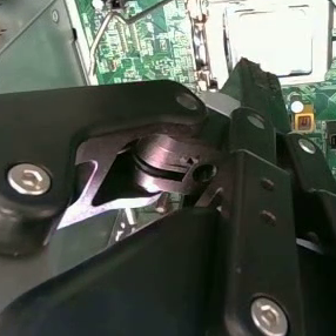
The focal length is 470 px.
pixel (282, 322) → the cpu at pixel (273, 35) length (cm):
16
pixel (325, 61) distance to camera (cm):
20
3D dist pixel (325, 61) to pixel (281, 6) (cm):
3
